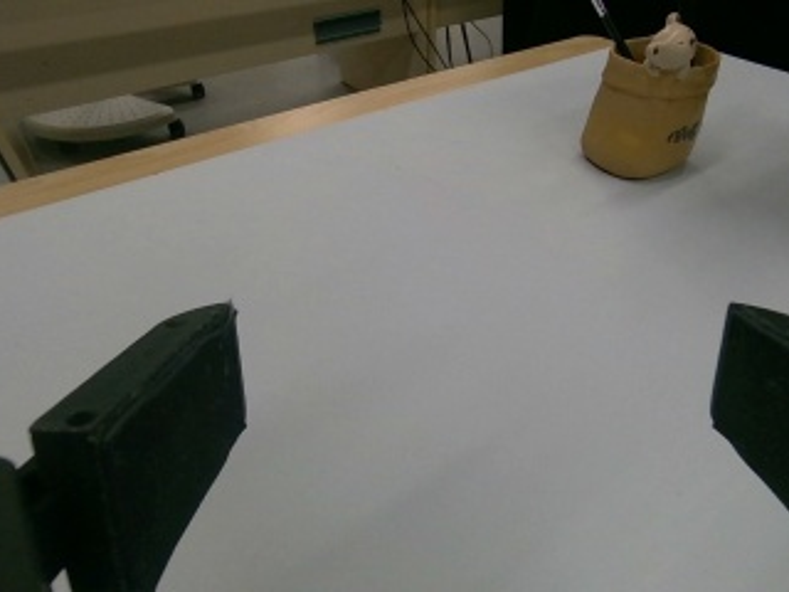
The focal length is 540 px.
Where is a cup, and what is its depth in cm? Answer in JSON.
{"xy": [649, 104], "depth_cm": 35.2}
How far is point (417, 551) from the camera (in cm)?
18.9
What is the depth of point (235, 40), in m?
1.375
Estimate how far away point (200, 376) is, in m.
0.080
